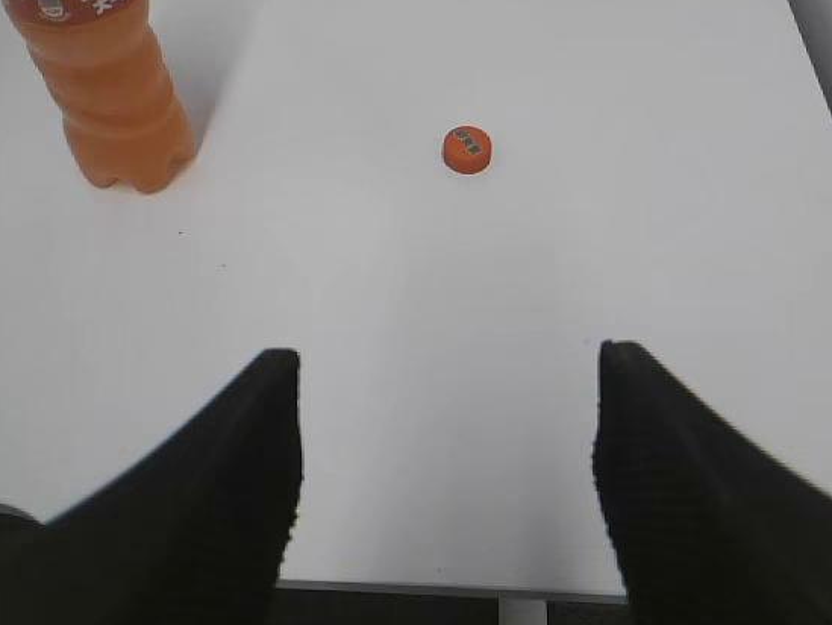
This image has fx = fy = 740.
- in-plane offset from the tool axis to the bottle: 0.149 meters left, 0.004 meters up
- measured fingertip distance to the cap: 0.313 meters
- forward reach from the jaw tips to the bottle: 0.233 meters
